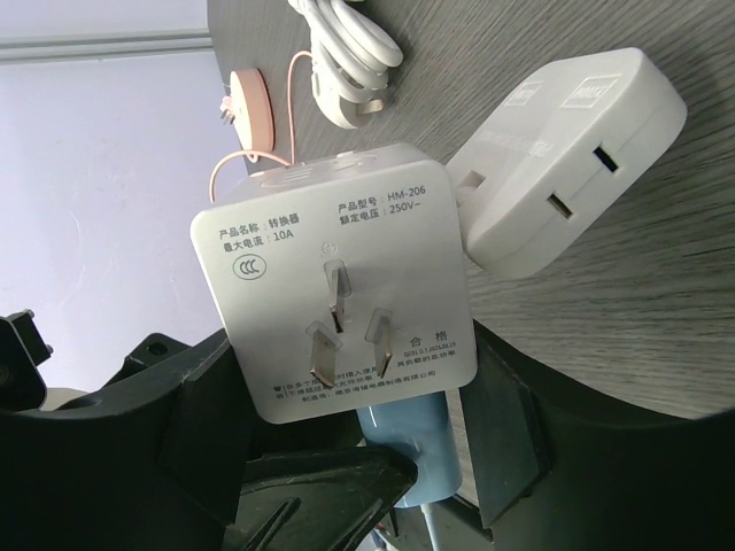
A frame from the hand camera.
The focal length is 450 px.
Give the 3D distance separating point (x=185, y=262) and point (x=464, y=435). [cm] 64.5 cm.
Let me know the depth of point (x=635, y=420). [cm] 6.6 cm.
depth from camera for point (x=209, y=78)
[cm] 84.0 cm.
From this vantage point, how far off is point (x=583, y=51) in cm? 14.1 cm.
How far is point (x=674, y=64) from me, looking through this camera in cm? 11.7 cm.
